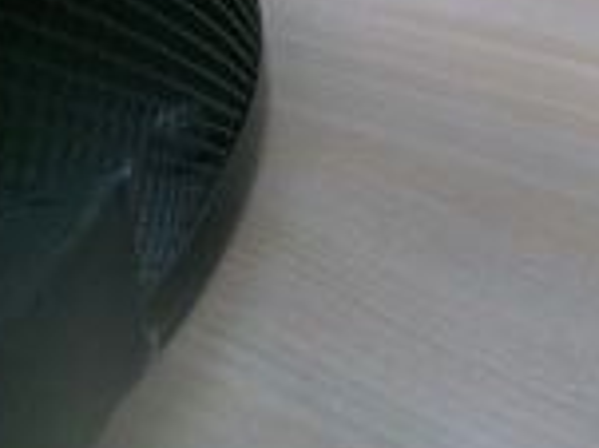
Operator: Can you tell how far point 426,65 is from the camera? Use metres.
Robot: 0.182 metres
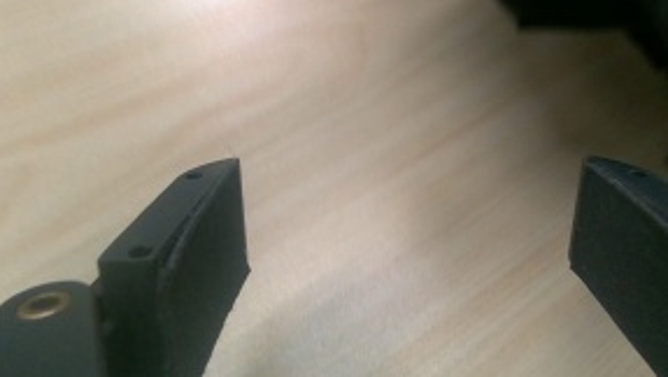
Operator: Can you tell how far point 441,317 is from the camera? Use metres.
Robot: 0.151 metres
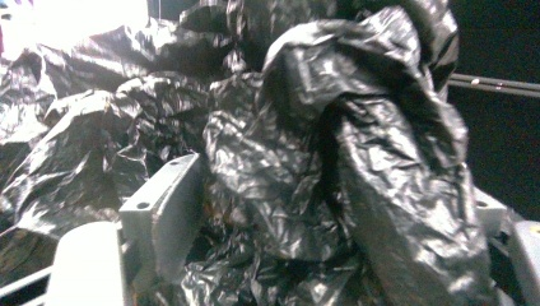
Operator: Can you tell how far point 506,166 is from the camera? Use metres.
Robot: 1.004 metres
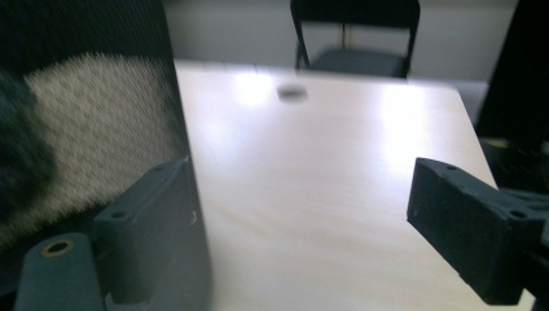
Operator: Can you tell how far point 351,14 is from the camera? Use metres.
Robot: 0.958 metres
